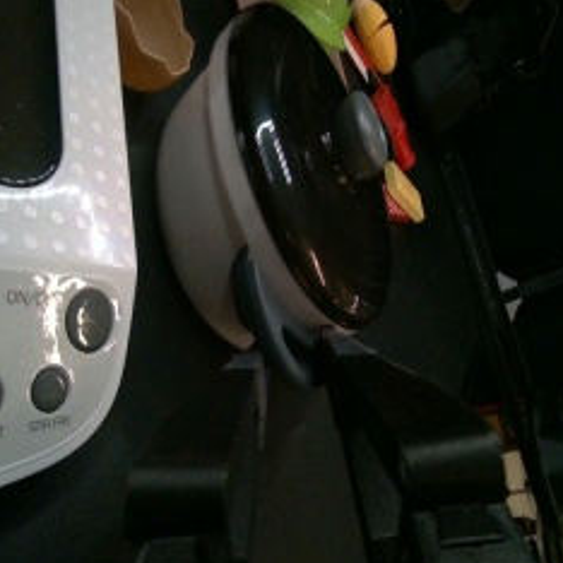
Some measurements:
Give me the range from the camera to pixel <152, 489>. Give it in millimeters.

70

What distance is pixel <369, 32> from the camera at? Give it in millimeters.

426

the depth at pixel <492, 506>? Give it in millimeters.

70

